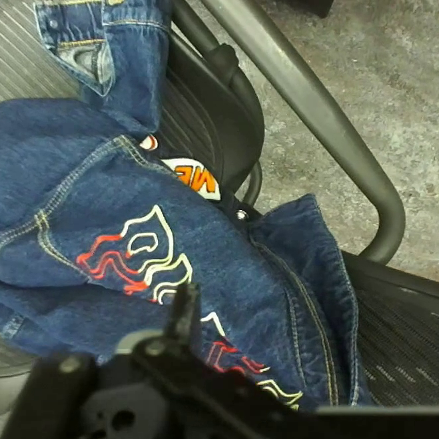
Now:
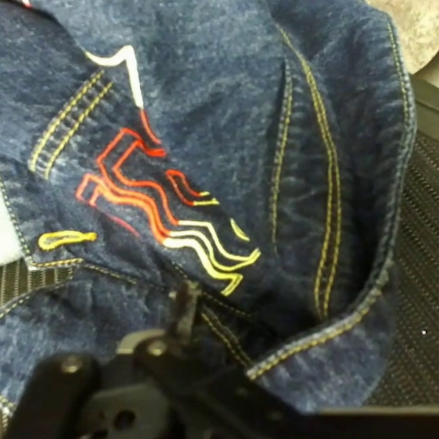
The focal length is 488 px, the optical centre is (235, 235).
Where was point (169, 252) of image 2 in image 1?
hidden
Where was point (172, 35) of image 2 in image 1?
[231, 299]
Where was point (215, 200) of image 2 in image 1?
[272, 370]
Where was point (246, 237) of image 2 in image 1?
[292, 385]
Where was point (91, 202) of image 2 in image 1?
hidden
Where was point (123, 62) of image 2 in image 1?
[212, 317]
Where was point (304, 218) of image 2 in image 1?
[316, 372]
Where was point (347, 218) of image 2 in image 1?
[336, 366]
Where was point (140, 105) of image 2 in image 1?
[224, 334]
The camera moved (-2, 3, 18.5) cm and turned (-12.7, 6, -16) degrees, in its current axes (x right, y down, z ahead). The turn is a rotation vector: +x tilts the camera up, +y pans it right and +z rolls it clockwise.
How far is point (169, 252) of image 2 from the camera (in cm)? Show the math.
Match in image 1: hidden, so can't triangulate
Depth ~ 19.3 cm
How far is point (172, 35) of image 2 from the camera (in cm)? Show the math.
Match in image 1: (231, 299)
Lens distortion: small
Without the rotation = (231, 299) rotated by (12.7, -6, 16) degrees = (178, 181)
Shift in y = 181 - 35 = 146 px
Pixels from centre = 181 - 235 = -54 px
Depth = (focal length * move down - pixels from centre * move ahead) / shift = (488 * 3 - (-54) * 18.5) / 146 = (1464 - (-999)) / 146 = 2463 / 146 = 16.9 cm
